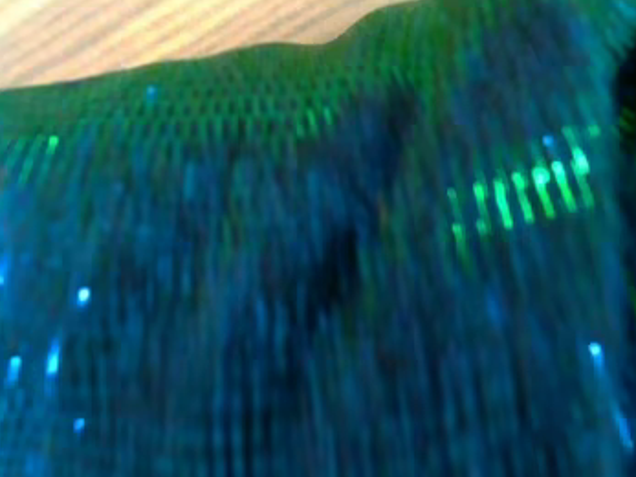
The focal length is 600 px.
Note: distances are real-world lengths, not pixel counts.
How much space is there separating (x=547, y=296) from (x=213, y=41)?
85mm

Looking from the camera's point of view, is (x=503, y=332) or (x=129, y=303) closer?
(x=503, y=332)

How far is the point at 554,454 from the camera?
0.067 metres

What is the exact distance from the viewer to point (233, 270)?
0.298 feet

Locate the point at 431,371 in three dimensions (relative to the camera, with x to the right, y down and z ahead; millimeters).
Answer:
(14, 17, 74)

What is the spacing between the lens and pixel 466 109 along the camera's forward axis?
8.2cm

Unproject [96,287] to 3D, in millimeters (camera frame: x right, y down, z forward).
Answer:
(-33, 7, 97)

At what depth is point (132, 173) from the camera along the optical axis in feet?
0.334

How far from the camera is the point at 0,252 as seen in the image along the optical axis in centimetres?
10.1

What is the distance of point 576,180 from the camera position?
0.074 metres

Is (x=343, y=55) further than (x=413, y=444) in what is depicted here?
Yes

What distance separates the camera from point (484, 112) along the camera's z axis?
0.081 m

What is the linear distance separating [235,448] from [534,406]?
3.9cm

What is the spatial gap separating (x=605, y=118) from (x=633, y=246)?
0.018 metres

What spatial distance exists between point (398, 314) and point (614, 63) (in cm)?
4.8

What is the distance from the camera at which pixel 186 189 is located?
9.9 cm

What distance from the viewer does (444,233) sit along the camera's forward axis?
0.078 meters

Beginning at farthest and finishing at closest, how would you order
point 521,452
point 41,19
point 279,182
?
point 41,19 → point 279,182 → point 521,452

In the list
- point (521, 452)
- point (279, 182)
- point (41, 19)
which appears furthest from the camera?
point (41, 19)

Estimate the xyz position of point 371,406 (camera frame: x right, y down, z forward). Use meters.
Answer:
(0.007, 0.021, 0.077)

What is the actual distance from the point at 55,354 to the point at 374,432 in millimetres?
52

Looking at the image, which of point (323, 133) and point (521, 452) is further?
point (323, 133)

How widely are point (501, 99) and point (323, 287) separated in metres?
0.036
